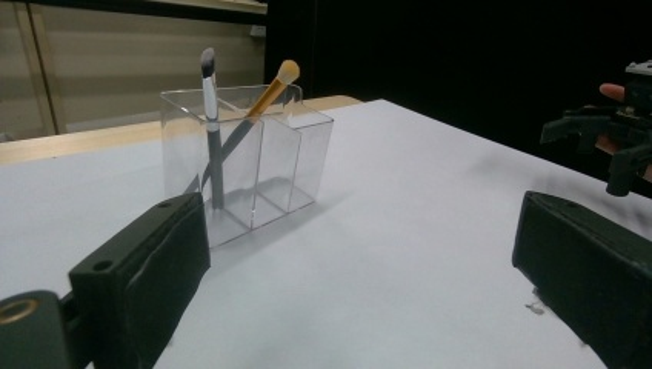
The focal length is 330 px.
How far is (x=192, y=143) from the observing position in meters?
0.210

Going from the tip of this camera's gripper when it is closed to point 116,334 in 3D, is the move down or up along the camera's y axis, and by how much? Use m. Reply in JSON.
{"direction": "down", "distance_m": 0.020}

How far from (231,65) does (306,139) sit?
65.88 inches

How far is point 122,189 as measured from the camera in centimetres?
28.8

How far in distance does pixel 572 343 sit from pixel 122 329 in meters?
0.291

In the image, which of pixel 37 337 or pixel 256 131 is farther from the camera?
pixel 256 131

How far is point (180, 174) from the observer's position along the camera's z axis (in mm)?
233

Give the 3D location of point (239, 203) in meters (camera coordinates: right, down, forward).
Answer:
(-0.063, 0.015, 0.244)

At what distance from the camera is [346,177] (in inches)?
15.42

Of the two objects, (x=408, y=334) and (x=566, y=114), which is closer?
(x=408, y=334)

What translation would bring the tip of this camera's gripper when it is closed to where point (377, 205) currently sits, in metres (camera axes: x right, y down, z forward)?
(0.044, 0.016, 0.237)

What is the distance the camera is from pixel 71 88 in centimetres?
122.8

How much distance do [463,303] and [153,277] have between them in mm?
241

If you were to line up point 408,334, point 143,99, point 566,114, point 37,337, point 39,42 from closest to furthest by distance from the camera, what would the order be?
point 37,337, point 408,334, point 566,114, point 39,42, point 143,99

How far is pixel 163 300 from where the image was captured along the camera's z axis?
70mm

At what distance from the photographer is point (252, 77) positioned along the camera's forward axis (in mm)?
1922

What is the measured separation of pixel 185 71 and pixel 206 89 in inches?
62.67

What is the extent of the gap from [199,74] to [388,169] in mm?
1489

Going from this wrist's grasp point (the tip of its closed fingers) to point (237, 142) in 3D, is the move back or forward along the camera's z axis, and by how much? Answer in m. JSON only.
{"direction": "forward", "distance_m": 0.103}

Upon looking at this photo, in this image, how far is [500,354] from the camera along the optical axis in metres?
0.215

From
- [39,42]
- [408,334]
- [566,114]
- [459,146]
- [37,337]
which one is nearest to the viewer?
[37,337]

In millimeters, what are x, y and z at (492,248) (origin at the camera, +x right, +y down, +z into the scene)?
(163, 63, 322)

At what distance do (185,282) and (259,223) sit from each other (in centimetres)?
19.6

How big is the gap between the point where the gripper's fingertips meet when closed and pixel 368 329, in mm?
133

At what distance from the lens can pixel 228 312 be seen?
20.3 cm

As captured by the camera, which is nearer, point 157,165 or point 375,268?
point 375,268

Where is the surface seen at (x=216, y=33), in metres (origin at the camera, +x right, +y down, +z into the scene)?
(-0.530, -0.732, 1.608)
